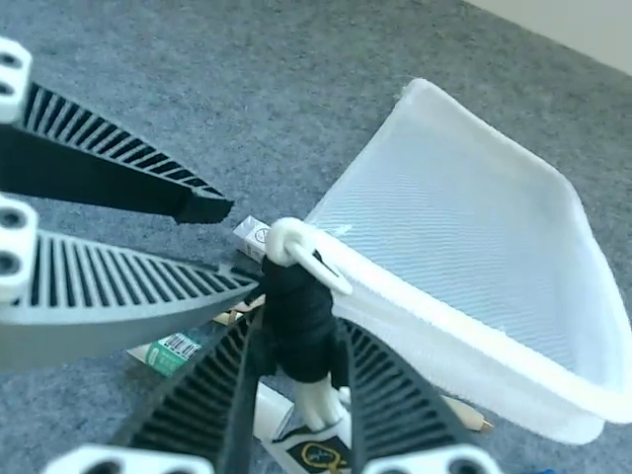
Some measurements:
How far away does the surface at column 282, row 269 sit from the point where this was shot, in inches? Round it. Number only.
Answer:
4
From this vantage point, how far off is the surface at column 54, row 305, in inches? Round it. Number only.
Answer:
3
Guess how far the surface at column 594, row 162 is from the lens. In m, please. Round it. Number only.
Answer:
0.32
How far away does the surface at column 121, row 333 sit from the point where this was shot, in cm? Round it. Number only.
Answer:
10
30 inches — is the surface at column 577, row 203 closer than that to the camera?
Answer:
yep
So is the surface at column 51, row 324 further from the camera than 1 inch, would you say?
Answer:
yep
